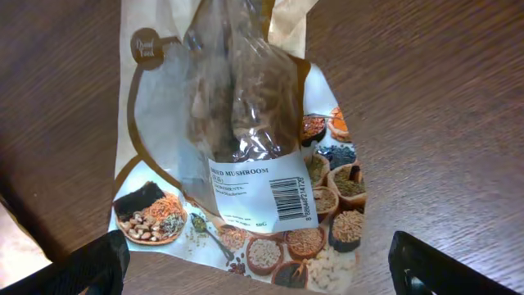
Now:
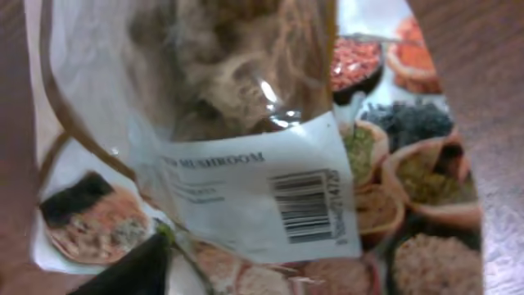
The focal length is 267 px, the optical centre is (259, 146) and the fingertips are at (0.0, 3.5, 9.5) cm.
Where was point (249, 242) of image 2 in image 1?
[258, 218]
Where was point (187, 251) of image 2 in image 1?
[214, 235]
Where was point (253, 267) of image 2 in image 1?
[258, 239]
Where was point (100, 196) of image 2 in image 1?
[154, 198]
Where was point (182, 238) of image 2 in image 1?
[211, 225]
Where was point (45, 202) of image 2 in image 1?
[116, 201]
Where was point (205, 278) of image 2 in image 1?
[227, 250]
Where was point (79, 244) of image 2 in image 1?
[137, 231]
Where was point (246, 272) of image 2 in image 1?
[254, 243]
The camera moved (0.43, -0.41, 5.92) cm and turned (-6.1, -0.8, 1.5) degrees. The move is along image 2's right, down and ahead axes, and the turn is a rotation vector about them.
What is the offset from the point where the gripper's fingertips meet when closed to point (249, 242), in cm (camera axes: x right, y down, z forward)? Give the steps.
Same point in image 1: (258, 218)
Lens distortion: small
Corrected for the turn = (258, 218) rotated by (6.1, 0.8, -1.5) degrees = (263, 188)
Shift in y = 188 − 242 = -54 px
Pixels from centre = 188 − 146 = 42 px
Depth = (focal length × move down − pixels from centre × move ahead) ÷ shift = (267 × (-0.41) − 42 × 5.92) ÷ (-54) = (-109.47 − 248.64) ÷ (-54) = -358.11 ÷ (-54) = 6.6 cm
Right of the camera = (x − centre x) × depth ÷ focal length = (249 − 259) × 6.6 ÷ 267 = -0.2 cm
Down from the camera = (y − centre y) × depth ÷ focal length = (242 − 146) × 6.6 ÷ 267 = 2.4 cm
From the fingertips = (right, down, depth) − fingertips = (-0.2, 2.4, 6.6) − (0.0, 3.5, 9.5) = (-0.2, -1.1, -2.9) cm
Between the fingers? no
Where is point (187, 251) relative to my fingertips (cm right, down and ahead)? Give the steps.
Same point in image 1: (214, 235)
Lens distortion: small
Corrected for the turn = (214, 235) rotated by (6.1, 0.8, -1.5) degrees = (221, 205)
Shift in y = 205 − 251 = -46 px
Pixels from centre = 205 − 146 = 59 px
Depth = (focal length × move down − pixels from centre × move ahead) ÷ shift = (267 × (-0.41) − 59 × 5.92) ÷ (-46) = (-109.47 − 349.28) ÷ (-46) = -458.75 ÷ (-46) = 10.0 cm
Right of the camera = (x − centre x) × depth ÷ focal length = (187 − 259) × 10.0 ÷ 267 = -2.7 cm
Down from the camera = (y − centre y) × depth ÷ focal length = (251 − 146) × 10.0 ÷ 267 = 3.9 cm
From the fingertips = (right, down, depth) − fingertips = (-2.7, 3.9, 10.0) − (0.0, 3.5, 9.5) = (-2.7, 0.4, 0.5) cm
Between the fingers? maybe
